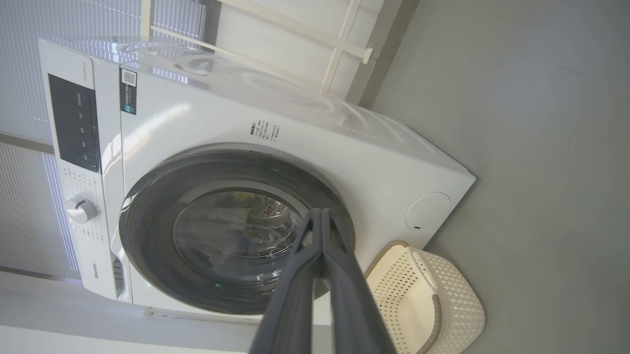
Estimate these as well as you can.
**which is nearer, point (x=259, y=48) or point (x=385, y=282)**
point (x=385, y=282)

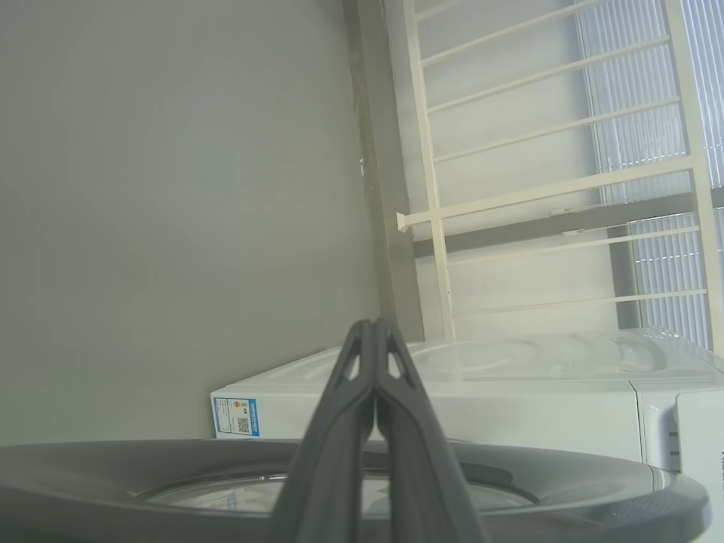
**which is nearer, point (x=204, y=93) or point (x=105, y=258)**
point (x=105, y=258)

